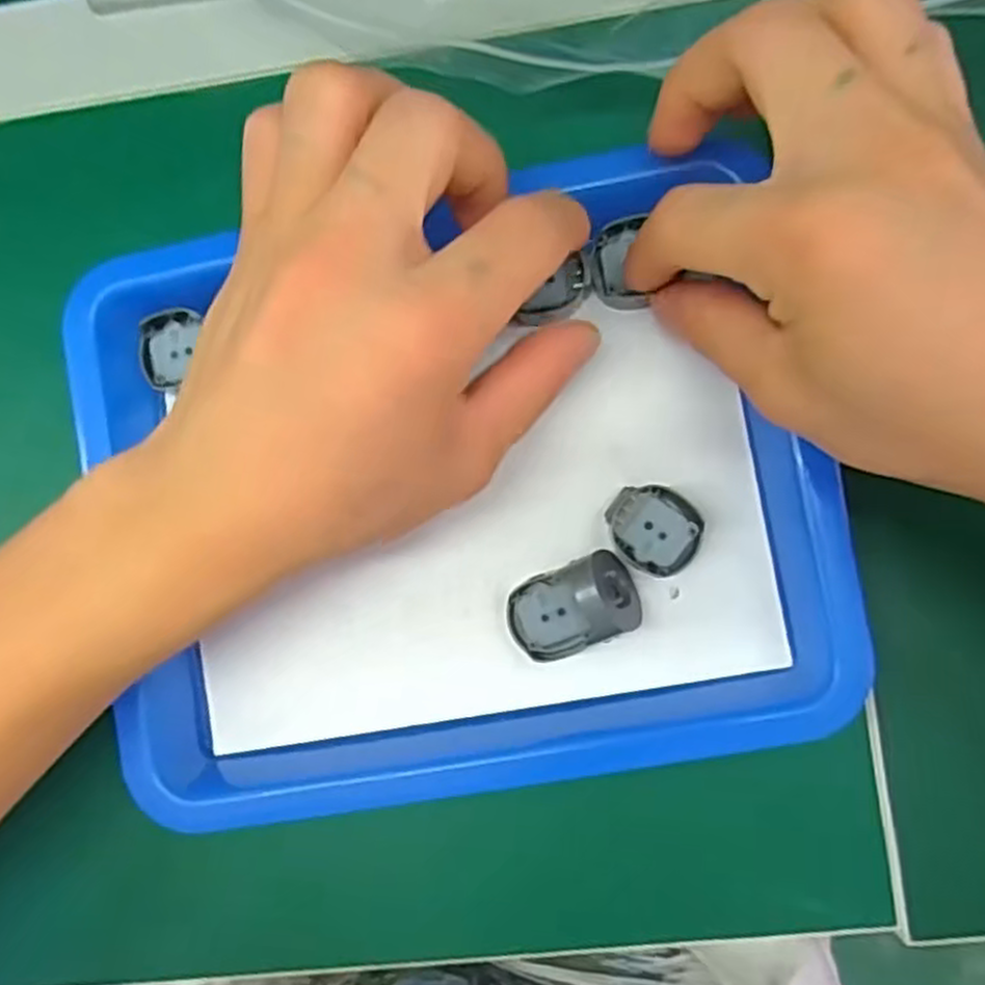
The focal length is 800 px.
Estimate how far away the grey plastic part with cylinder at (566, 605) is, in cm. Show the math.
Edges: (511, 633), (634, 582)
Physical size ≈ 3.9 cm
Size in the image = √((634 − 511)² + (633 − 582)²) = 133 px
Distance = focal length × physical size / size in the image = 800 × 3.9 / 133 = 23.5 cm
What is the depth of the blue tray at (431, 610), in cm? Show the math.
Edges: (116, 711), (862, 584)
Physical size ≈ 22.9 cm
Size in the image = √((862 − 116)² + (711 − 584)²) = 757 px
Distance = focal length × physical size / size in the image = 800 × 22.9 / 757 = 24.2 cm
